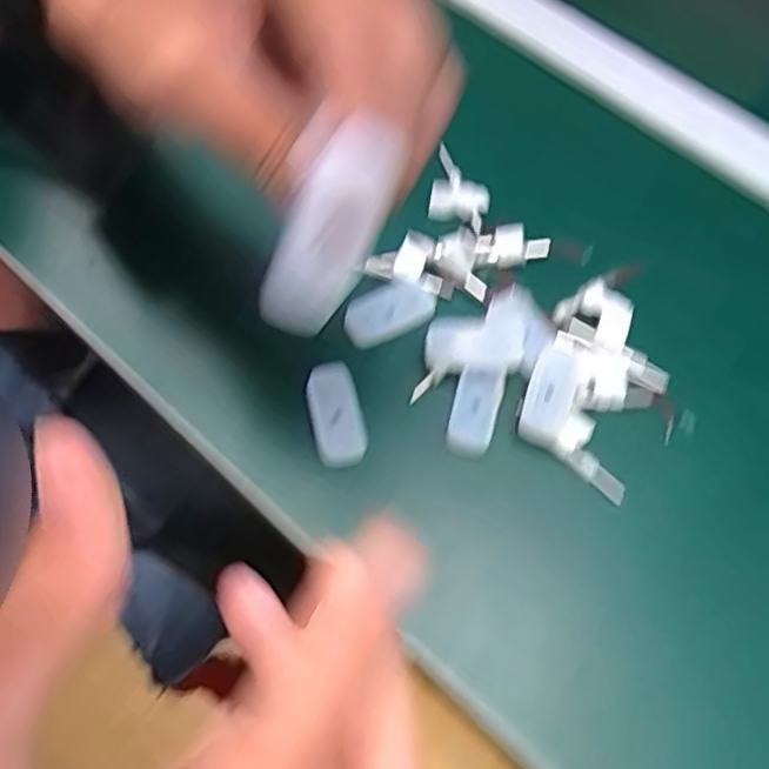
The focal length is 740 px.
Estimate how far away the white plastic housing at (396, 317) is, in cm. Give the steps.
Endpoints: (348, 338), (435, 294)
True size ≈ 4.7 cm
Apparent size = √((435 − 348)² + (338 − 294)²) = 97 px
Distance from the camera = focal length × true size / apparent size = 740 × 4.7 / 97 = 35.9 cm
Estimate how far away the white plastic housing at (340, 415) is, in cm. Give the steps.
Endpoints: (323, 364), (348, 467)
True size ≈ 4.7 cm
Apparent size = √((348 − 323)² + (467 − 364)²) = 106 px
Distance from the camera = focal length × true size / apparent size = 740 × 4.7 / 106 = 32.8 cm
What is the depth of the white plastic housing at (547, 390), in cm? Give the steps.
Endpoints: (562, 346), (531, 443)
True size ≈ 4.6 cm
Apparent size = √((562 − 531)² + (443 − 346)²) = 102 px
Distance from the camera = focal length × true size / apparent size = 740 × 4.6 / 102 = 33.4 cm
